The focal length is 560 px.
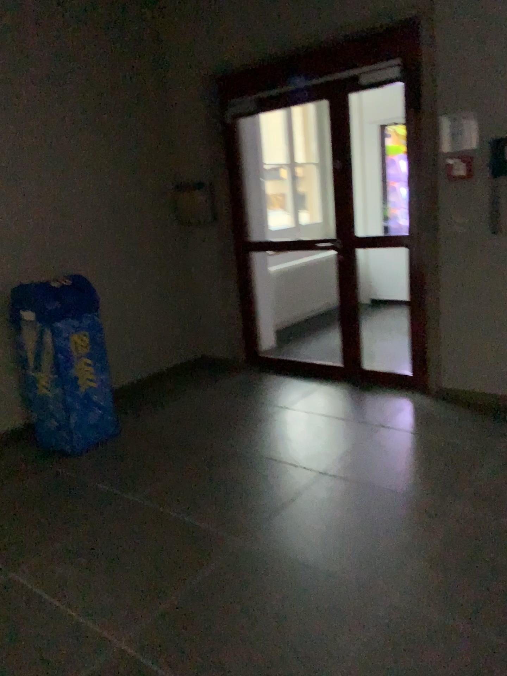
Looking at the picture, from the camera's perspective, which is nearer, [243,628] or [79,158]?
[243,628]

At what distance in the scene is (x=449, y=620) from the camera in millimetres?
1898

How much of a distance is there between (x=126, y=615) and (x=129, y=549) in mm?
426

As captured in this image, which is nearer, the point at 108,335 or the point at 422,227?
the point at 422,227

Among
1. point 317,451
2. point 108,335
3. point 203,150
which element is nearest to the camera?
point 317,451

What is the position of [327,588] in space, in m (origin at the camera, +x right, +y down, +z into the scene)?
(0.28, 0.97, 2.11)

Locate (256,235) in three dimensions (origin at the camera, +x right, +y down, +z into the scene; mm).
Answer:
(32, -793, 4652)

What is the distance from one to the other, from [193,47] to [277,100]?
3.07ft

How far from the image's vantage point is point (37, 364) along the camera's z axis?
3588 mm

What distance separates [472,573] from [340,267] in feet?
8.00

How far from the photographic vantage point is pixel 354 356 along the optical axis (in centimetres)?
423

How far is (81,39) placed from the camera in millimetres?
4012

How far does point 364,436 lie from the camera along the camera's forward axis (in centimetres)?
340

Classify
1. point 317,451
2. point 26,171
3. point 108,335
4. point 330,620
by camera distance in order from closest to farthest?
point 330,620 → point 317,451 → point 26,171 → point 108,335

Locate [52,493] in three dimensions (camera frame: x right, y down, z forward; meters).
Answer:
(-1.09, 0.89, 3.06)

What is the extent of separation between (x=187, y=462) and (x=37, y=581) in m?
1.11

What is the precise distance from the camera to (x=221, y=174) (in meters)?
4.62

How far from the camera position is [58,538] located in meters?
2.63

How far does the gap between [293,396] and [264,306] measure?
106 centimetres

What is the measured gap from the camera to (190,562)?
2.35m

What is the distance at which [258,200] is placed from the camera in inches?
180

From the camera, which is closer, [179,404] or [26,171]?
[26,171]

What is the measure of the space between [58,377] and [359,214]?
8.13ft
